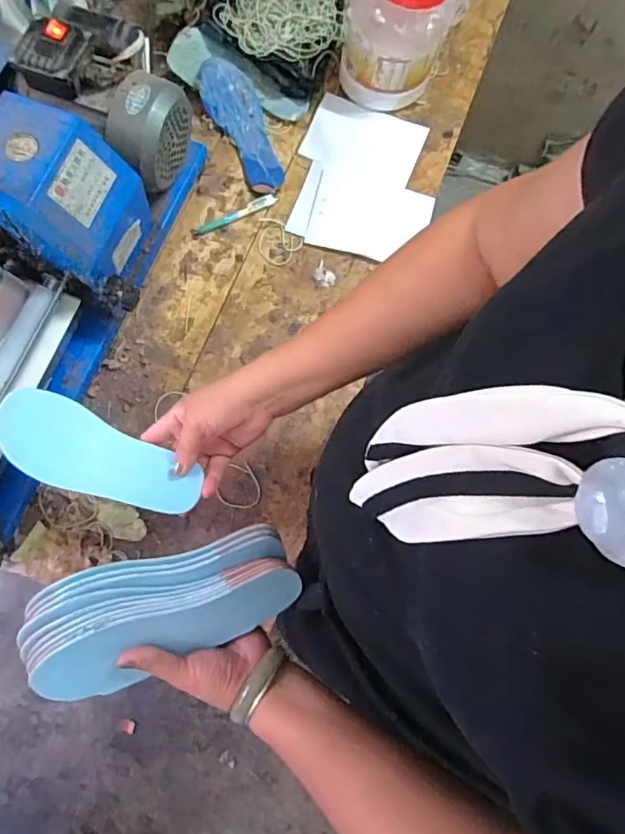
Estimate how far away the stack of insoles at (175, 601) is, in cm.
46.1
